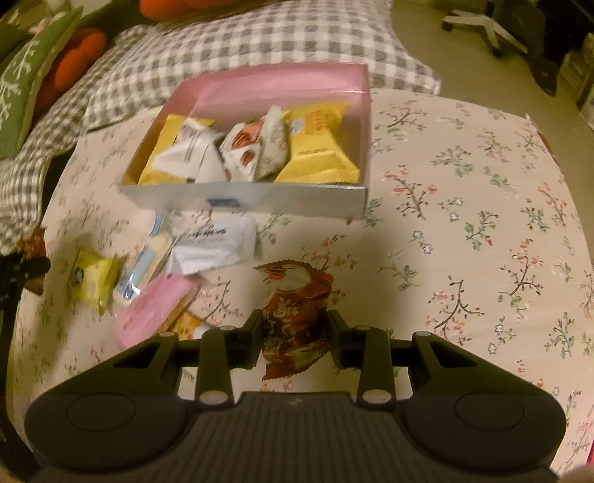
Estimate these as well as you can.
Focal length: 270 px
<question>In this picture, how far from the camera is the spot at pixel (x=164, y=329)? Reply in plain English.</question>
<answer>The spot at pixel (x=164, y=329) sits 208 mm from the camera.</answer>
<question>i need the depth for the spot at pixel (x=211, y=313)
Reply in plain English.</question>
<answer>The camera is separated from the spot at pixel (x=211, y=313) by 225 mm.</answer>
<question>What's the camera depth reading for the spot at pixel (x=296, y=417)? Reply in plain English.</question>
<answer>From the viewpoint of this photo, the spot at pixel (x=296, y=417) is 50 mm away.</answer>
